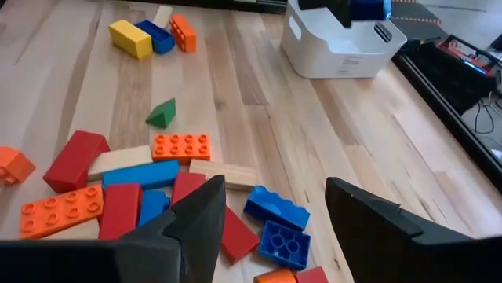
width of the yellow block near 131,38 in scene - 4 centimetres
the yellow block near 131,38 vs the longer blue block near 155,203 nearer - the longer blue block
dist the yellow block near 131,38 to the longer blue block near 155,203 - 27 centimetres
